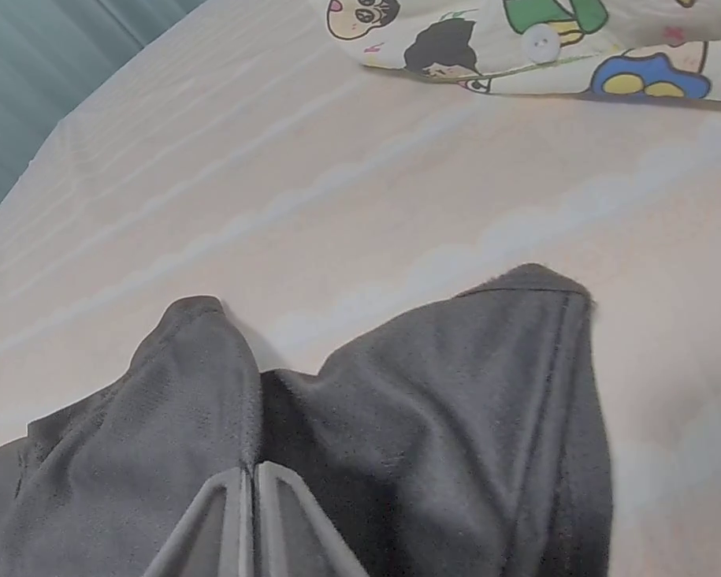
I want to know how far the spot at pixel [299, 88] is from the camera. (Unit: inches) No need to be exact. Roughly 10 in.
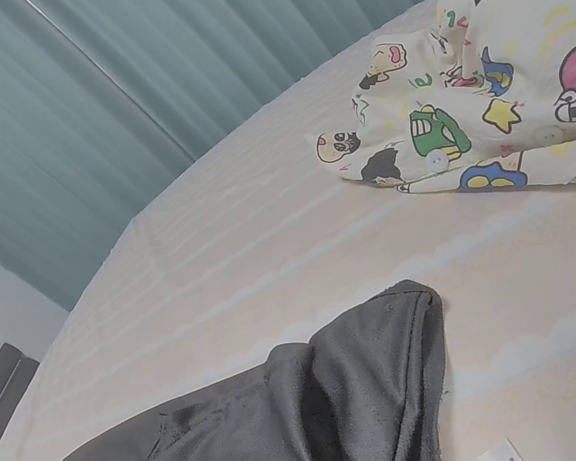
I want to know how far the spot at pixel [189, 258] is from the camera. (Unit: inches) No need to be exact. Roughly 18 in.
